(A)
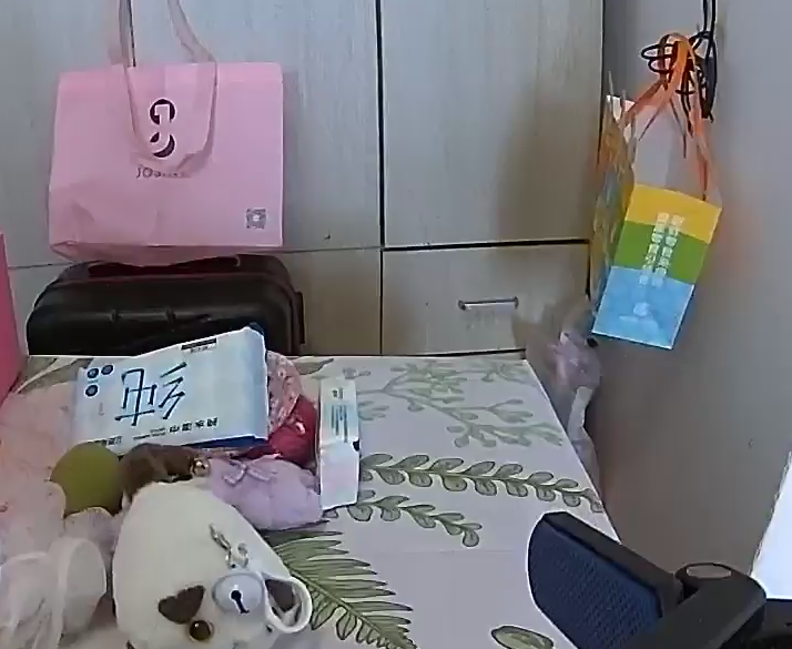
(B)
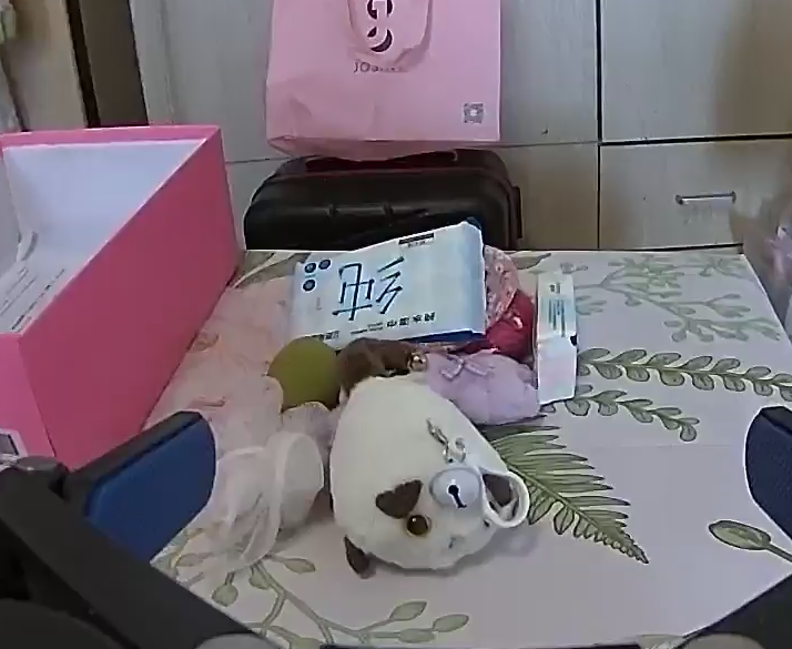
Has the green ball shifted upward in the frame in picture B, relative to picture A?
yes
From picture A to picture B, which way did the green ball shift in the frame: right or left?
right
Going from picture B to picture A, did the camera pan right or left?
right
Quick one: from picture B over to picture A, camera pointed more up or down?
up
